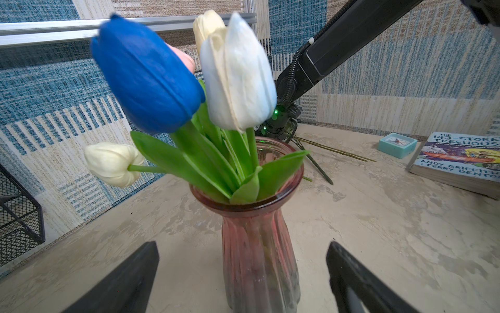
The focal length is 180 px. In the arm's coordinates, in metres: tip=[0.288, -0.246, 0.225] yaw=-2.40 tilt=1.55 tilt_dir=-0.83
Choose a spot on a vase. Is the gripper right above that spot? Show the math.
Vase: pixel (260, 257)
Where the gripper would land: below the image
Offset right in the image ≈ 0.008 m
Offset up in the image ≈ 0.044 m
Image right, in the arm's axes = (cos(yaw), sin(yaw)) = (cos(-2.40), sin(-2.40)) = (-0.737, -0.675)
Image up, in the arm's axes = (-sin(yaw), cos(yaw)) = (0.675, -0.737)
Move = offset right · image right + offset up · image up = 0.008 · (-0.737, -0.675) + 0.044 · (0.675, -0.737) = (0.024, -0.038) m
New position = tip + move = (0.288, -0.246) + (0.024, -0.038) = (0.312, -0.284) m
Length of the move = √(0.024² + (-0.038)²) = 0.045 m
Lined up (within 0.02 m)? 0.045 ≥ 0.02, so no
